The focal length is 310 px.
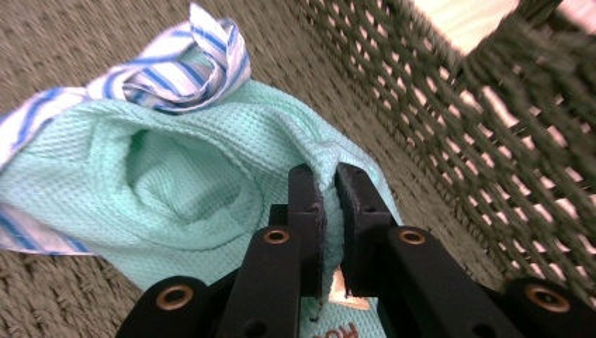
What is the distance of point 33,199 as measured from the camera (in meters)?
0.102

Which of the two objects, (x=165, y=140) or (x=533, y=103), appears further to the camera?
(x=165, y=140)

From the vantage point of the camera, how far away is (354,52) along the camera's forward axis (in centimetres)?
17.2

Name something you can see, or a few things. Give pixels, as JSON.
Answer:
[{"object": "blue-and-white striped cloth", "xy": [183, 66]}]

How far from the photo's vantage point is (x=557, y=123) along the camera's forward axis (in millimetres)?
100

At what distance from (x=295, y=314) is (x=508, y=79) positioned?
0.349ft

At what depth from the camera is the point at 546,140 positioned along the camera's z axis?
0.106 metres

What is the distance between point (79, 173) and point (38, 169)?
0.037 feet

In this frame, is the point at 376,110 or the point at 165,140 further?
the point at 376,110

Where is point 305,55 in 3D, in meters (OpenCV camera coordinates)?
(0.005, -0.071, 0.192)

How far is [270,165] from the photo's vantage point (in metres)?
0.113

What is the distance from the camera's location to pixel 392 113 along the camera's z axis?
0.572 feet

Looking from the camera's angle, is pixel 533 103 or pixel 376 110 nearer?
pixel 533 103

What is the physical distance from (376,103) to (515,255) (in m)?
0.109

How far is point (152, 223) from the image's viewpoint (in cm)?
12.5

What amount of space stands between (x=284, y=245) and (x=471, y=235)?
0.146m

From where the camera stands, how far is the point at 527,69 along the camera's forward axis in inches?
3.82

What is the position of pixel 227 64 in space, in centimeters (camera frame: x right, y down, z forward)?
(-3.0, -4.4, 12.6)
